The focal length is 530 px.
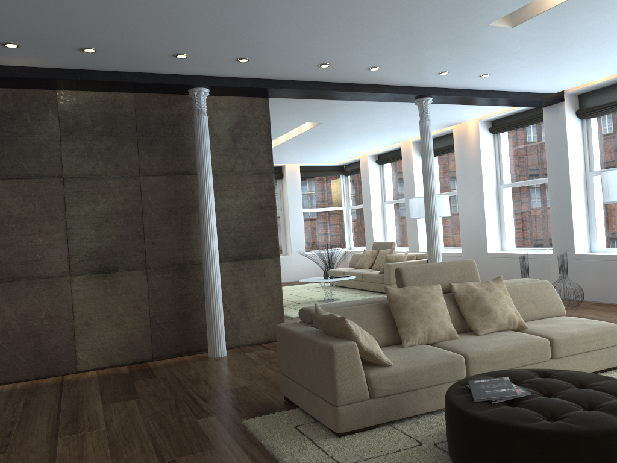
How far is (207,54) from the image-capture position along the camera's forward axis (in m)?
4.99

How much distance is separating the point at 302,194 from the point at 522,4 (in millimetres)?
10170

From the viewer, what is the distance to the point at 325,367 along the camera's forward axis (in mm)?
3325

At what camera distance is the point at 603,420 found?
2.38 m

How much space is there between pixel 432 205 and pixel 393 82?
1646 mm

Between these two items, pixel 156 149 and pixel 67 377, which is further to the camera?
pixel 156 149

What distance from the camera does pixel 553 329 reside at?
13.7 ft

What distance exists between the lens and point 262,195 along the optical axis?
6.31 meters

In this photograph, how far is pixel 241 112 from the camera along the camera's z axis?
6.23 meters

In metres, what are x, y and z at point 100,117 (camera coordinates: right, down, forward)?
(-2.19, -1.19, 5.62)

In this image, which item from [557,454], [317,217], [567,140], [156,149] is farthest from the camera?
[317,217]

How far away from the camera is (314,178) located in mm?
14445

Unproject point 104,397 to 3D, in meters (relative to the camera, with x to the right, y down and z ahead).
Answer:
(-1.73, 1.41, 4.54)

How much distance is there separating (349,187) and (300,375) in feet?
36.9

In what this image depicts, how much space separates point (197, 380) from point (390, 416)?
2154 millimetres

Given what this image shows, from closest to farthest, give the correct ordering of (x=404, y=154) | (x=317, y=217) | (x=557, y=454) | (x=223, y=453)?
(x=557, y=454), (x=223, y=453), (x=404, y=154), (x=317, y=217)

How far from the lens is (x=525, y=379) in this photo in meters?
3.07

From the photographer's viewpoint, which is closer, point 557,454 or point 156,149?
point 557,454

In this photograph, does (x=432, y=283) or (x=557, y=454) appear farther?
(x=432, y=283)

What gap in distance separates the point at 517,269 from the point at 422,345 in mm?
5466

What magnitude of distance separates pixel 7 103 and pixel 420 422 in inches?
190

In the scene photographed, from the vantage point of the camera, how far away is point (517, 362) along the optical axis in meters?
3.80

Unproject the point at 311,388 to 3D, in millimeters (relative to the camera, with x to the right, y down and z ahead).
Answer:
(22, 1043, 3549)
